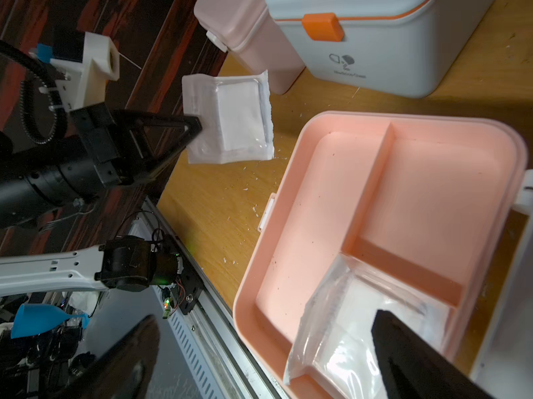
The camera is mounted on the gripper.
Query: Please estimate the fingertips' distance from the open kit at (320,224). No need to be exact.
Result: About 136 mm.
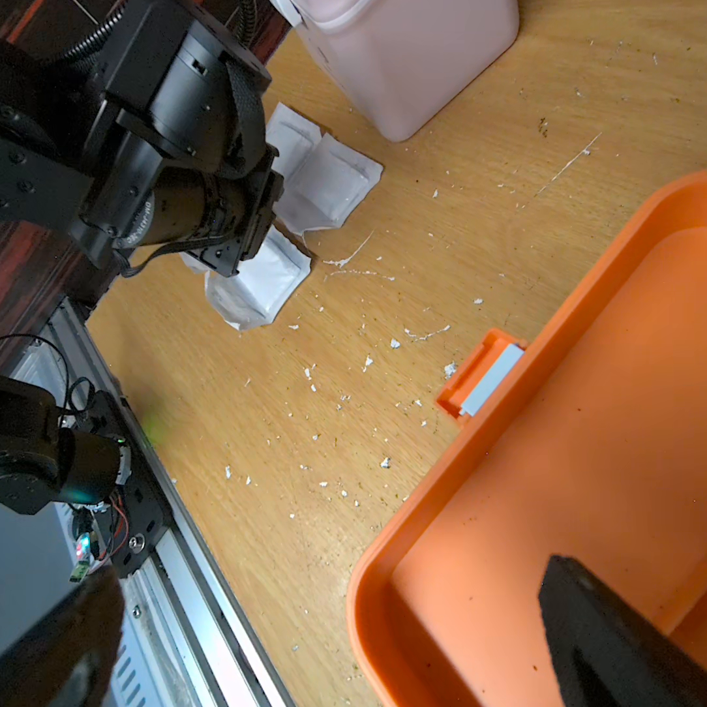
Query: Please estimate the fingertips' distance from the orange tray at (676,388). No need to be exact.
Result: About 149 mm.
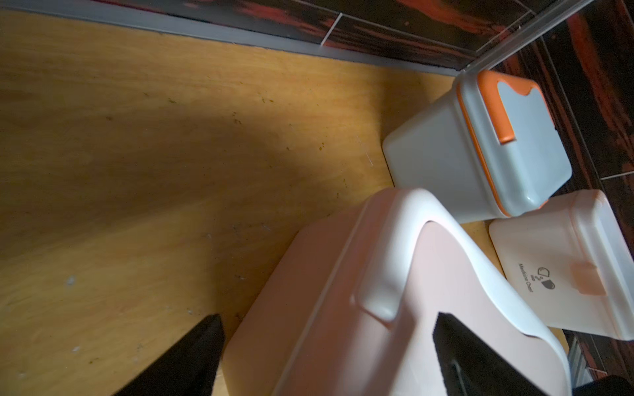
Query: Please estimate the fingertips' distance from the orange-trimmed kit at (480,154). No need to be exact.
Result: About 245 mm.
